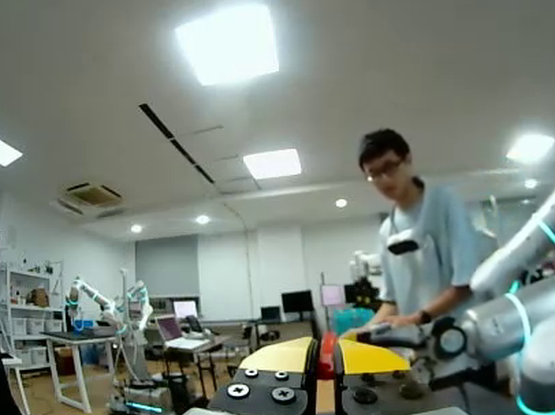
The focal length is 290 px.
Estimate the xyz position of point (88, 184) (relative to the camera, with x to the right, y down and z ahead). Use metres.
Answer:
(-2.532, -0.308, 3.239)

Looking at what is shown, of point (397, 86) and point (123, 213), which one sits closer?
point (397, 86)

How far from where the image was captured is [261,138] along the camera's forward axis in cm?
283.2

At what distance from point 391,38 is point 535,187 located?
15.612 ft

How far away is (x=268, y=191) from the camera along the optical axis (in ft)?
13.131

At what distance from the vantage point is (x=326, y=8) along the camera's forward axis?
1430 millimetres

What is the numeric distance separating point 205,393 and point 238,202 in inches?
100.92

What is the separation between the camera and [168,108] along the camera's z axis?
2.224 metres

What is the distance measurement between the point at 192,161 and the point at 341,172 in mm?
1880

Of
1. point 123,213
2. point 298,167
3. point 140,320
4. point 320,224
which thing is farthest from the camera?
point 320,224

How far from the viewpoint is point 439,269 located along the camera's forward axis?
823mm

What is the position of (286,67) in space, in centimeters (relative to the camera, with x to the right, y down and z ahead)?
(3.2, -101.2, 193.0)

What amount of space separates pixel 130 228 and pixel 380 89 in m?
4.752

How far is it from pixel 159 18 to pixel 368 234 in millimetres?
4372

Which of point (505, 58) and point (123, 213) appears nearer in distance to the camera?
point (505, 58)

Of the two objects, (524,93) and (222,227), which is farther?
(222,227)

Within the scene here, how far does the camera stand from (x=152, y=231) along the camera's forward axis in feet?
16.726

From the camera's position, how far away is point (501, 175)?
3.523 meters

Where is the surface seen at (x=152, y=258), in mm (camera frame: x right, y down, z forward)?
(-2550, 991, 5407)

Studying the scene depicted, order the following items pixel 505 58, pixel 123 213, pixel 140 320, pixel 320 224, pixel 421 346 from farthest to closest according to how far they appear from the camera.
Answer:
1. pixel 320 224
2. pixel 123 213
3. pixel 140 320
4. pixel 505 58
5. pixel 421 346

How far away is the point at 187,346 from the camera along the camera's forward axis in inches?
81.54

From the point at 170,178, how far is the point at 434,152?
329.8 centimetres

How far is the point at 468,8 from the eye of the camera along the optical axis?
48.93 inches
